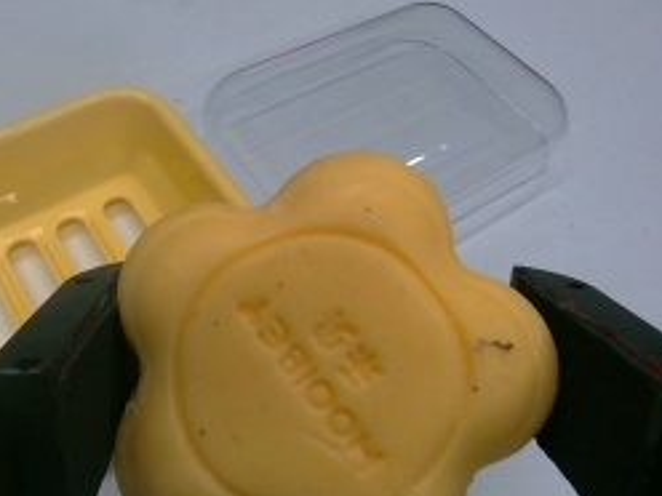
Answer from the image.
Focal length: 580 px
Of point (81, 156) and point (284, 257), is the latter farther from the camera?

no

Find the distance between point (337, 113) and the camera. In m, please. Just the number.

0.252

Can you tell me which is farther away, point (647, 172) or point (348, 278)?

point (647, 172)

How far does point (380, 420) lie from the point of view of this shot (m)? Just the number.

0.064

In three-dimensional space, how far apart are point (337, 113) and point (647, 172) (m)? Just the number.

0.131

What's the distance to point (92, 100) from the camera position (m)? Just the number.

0.187

